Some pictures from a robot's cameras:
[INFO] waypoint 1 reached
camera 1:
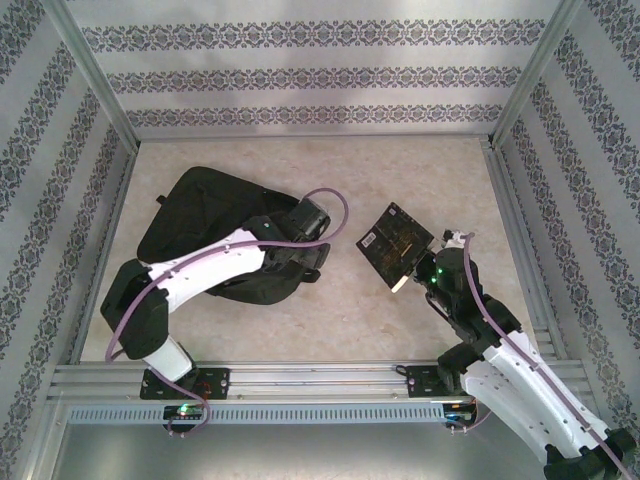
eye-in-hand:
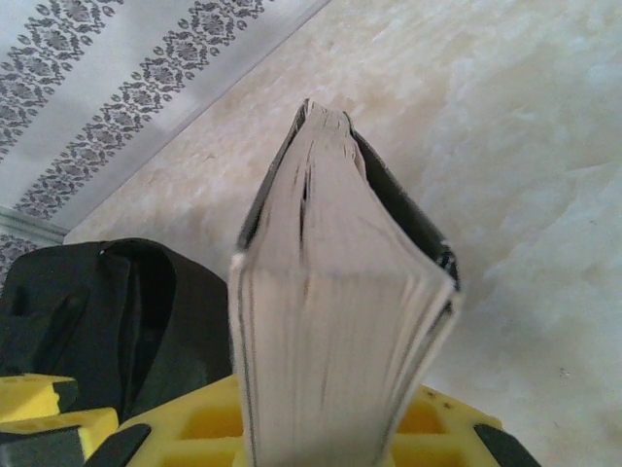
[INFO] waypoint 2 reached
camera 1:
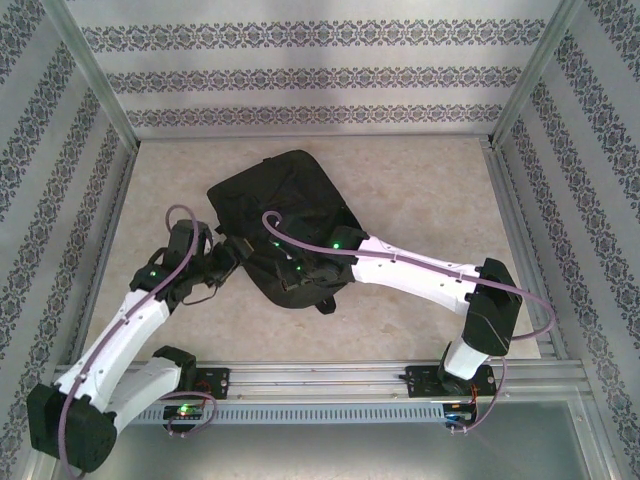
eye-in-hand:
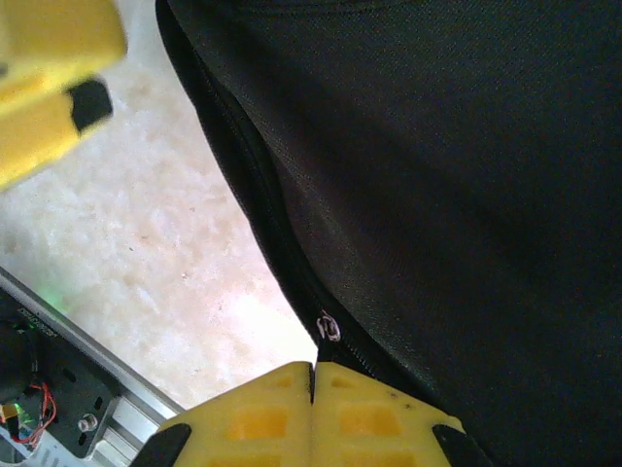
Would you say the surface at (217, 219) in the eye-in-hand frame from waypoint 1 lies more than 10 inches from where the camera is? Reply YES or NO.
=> YES.
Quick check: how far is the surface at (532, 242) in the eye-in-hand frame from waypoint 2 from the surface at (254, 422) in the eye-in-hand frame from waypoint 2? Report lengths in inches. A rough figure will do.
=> approx 5 inches
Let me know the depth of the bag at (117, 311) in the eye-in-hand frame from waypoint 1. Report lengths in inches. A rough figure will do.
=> I'd estimate 15 inches.
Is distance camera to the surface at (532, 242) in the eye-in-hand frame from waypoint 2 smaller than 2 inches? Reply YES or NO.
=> NO.
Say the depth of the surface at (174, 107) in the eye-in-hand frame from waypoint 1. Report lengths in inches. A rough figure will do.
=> 26 inches or so.
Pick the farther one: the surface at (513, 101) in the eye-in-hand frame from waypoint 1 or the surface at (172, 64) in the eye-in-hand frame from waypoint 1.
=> The surface at (172, 64) in the eye-in-hand frame from waypoint 1 lies farther out.
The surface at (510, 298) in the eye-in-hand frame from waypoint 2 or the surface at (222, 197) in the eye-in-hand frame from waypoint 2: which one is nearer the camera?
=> That's the surface at (510, 298) in the eye-in-hand frame from waypoint 2.
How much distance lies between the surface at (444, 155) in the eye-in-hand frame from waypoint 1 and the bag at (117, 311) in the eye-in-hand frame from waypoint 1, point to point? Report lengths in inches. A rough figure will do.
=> Close to 14 inches.
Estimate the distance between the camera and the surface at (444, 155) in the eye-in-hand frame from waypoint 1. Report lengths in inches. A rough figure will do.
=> Roughly 12 inches.
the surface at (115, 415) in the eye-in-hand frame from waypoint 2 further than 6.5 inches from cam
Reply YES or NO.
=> YES.
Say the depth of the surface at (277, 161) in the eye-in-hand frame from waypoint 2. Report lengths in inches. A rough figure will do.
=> 5 inches or so.
